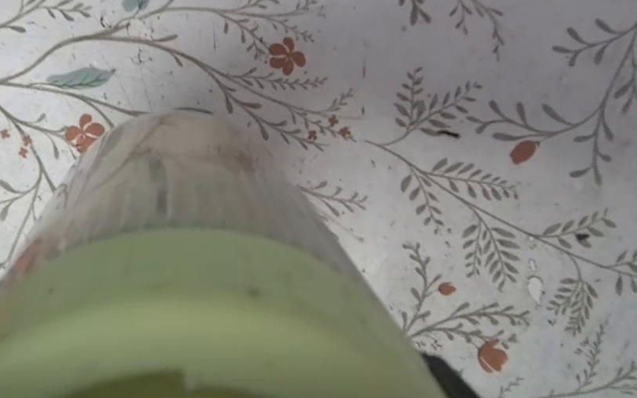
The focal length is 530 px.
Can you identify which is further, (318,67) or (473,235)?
(473,235)

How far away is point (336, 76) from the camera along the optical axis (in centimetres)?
22.2

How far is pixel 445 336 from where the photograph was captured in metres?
0.26

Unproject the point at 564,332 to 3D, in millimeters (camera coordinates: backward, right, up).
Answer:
(-266, 96, -47)

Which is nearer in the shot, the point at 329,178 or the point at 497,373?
the point at 329,178

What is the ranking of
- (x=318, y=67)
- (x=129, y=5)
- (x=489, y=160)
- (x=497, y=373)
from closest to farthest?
(x=129, y=5), (x=318, y=67), (x=489, y=160), (x=497, y=373)

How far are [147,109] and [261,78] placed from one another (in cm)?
4.9

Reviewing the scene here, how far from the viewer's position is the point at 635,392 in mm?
277

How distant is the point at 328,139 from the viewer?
227 millimetres

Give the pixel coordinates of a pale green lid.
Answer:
(169, 347)

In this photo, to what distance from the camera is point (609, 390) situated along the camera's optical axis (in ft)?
0.90

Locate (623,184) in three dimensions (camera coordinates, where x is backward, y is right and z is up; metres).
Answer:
(-0.257, 0.119, 0.009)

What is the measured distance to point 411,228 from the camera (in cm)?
24.2

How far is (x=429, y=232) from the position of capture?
244 millimetres

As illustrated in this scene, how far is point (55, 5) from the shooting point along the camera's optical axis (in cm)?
19.0

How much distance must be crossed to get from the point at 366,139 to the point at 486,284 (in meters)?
0.08

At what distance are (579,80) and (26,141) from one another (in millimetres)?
229

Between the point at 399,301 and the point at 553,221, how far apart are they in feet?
0.23
